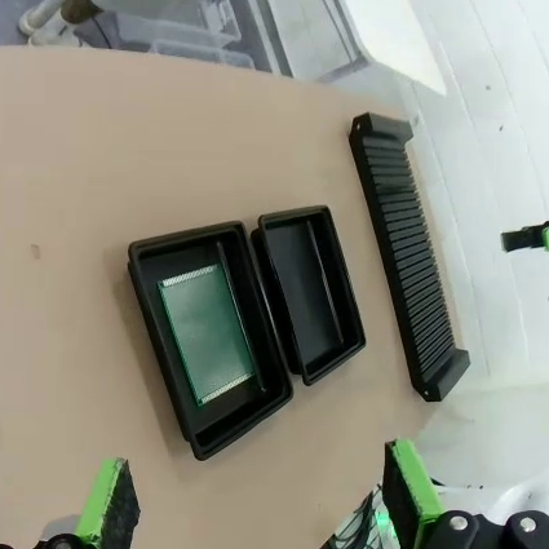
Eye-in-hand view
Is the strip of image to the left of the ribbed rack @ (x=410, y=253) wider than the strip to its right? Yes.
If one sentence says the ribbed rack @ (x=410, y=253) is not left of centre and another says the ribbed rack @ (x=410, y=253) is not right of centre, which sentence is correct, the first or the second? The first.
